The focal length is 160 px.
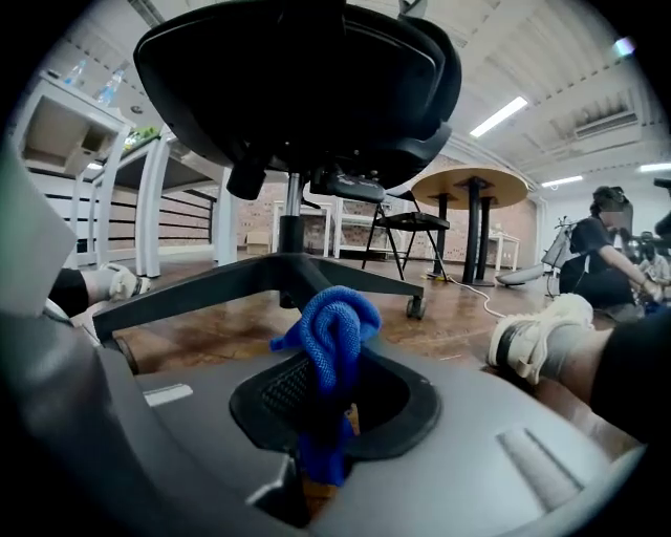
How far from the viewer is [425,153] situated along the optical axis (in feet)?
0.734

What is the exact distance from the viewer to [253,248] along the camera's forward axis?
77.63 inches

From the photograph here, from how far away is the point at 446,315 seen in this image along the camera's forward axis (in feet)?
1.422

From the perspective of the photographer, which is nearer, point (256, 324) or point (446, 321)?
point (256, 324)

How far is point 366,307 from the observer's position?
9.5 cm

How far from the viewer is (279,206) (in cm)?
211.9

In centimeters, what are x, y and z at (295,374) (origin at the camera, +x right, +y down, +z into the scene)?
(-2.1, 5.5, 6.8)

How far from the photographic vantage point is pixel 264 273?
0.251 m

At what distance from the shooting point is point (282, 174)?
3.400 ft

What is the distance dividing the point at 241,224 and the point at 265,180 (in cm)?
186.1

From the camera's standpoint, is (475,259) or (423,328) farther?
(475,259)

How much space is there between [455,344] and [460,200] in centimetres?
147.2

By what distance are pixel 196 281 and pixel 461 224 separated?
388.2cm

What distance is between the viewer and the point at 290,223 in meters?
0.283

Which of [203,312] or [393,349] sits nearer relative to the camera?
[393,349]

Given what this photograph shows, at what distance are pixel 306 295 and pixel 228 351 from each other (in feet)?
0.625

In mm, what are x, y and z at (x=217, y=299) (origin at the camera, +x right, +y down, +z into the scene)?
(-179, 52, 199)

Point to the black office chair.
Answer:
(295, 84)
